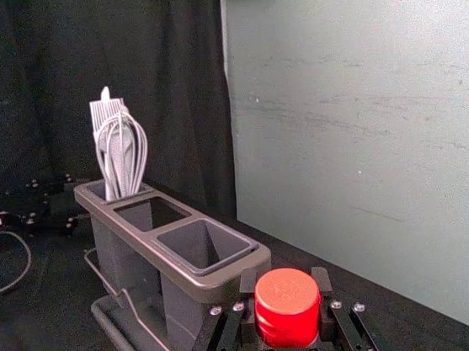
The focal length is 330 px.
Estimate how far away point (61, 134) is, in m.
0.810
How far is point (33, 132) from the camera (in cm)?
76.0
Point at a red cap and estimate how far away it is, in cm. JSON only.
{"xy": [287, 300], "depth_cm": 13.0}
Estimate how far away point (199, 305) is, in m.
0.217
